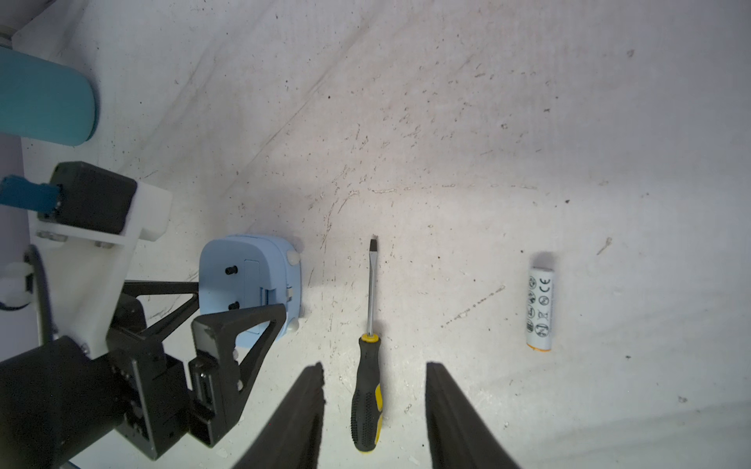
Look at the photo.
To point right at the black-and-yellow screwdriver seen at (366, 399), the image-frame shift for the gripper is down.
